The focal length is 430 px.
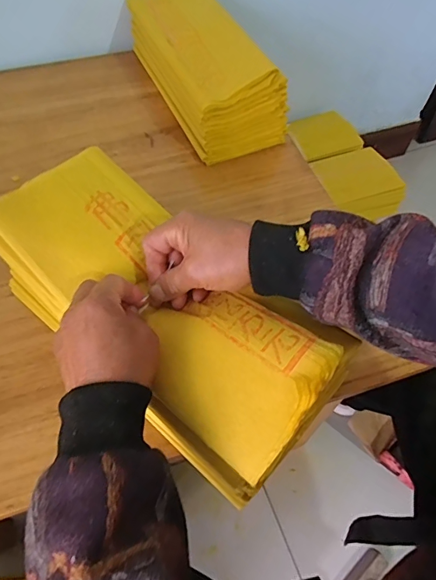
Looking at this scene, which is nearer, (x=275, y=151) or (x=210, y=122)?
(x=210, y=122)

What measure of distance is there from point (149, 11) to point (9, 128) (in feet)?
0.892

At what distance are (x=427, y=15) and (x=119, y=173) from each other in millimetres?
903

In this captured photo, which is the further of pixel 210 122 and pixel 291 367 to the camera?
pixel 210 122

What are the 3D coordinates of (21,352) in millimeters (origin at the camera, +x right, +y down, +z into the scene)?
(-202, 64, 438)

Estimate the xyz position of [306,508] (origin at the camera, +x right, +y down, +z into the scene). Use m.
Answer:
(0.157, 0.389, 0.781)

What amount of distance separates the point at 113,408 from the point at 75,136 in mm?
468

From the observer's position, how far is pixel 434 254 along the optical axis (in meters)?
0.274

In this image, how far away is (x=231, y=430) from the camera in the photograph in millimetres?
291

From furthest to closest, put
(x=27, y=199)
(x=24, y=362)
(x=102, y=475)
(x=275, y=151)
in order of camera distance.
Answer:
(x=275, y=151), (x=24, y=362), (x=27, y=199), (x=102, y=475)

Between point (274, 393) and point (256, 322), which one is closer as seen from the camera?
point (274, 393)

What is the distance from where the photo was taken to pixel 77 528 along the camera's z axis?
223 millimetres

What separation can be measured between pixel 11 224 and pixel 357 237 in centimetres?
27.9

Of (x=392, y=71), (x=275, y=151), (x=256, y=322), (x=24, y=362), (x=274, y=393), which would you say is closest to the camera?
(x=274, y=393)

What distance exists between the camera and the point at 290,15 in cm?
100.4

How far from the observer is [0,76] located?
672 millimetres

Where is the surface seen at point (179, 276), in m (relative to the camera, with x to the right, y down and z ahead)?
(-0.031, -0.011, 0.336)

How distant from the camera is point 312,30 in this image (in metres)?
1.010

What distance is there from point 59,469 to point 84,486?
2.0 cm

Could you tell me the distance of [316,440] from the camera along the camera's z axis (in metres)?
0.839

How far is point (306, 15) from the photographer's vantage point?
3.268 ft

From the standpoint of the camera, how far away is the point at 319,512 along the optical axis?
77.9 cm

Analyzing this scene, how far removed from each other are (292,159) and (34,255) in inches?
14.95
